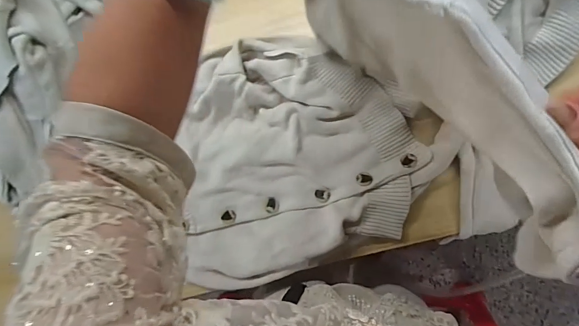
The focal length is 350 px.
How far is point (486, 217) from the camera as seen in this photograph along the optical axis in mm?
548

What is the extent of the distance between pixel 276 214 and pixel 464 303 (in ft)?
2.763

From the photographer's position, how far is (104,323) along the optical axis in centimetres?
19.4

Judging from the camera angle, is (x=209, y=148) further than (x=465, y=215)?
Yes

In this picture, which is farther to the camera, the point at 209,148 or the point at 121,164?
the point at 209,148

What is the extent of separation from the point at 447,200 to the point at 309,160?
0.804 ft

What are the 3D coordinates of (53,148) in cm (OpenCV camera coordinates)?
(-15.7, -1.0, 24.0)

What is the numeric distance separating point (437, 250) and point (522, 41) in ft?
2.956

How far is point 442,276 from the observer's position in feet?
4.023

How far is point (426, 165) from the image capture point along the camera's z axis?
564mm

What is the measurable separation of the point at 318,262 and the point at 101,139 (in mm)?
455

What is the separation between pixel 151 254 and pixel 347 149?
1.355ft

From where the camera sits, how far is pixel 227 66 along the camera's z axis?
23.81 inches

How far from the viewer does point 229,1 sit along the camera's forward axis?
681mm

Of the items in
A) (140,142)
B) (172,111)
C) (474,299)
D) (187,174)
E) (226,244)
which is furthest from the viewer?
(474,299)

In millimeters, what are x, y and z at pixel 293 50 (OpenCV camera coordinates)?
(7, -188, 580)

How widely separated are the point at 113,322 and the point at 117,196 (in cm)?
7.6

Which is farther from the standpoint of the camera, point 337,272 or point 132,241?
point 337,272

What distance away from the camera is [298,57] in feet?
1.905

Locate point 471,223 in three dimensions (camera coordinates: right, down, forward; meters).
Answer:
(0.298, 0.098, 0.558)

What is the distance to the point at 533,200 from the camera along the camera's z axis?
248mm

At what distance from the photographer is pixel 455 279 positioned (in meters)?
1.212

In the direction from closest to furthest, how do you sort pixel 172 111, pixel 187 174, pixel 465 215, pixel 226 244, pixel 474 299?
pixel 172 111 < pixel 187 174 < pixel 465 215 < pixel 226 244 < pixel 474 299
